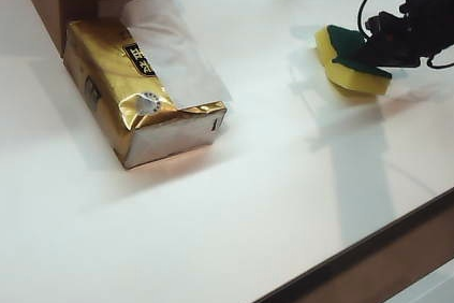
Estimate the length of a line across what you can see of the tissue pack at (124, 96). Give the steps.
True size ≈ 15.0 cm
Edges: (65, 50), (191, 148)
Size in pixels = √((191 − 65)² + (148 − 50)²) = 160 px
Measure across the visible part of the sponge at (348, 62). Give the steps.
True size ≈ 10.3 cm
Edges: (323, 28), (372, 94)
Size in pixels = √((372 − 323)² + (94 − 28)²) = 82 px
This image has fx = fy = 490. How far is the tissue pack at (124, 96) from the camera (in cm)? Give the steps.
Distance = focal length × true size / size in pixels = 490 × 15.0 / 160 = 45.9 cm
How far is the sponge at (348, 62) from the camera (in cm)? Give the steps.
Distance = focal length × true size / size in pixels = 490 × 10.3 / 82 = 61.5 cm
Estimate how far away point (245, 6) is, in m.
0.640
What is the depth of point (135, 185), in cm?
45.1
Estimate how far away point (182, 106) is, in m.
0.439
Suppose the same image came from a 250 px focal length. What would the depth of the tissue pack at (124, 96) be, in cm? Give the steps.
Distance = focal length × true size / size in pixels = 250 × 15.0 / 160 = 23.4 cm
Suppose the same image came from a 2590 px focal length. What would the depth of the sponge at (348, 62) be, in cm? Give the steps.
Distance = focal length × true size / size in pixels = 2590 × 10.3 / 82 = 325.3 cm
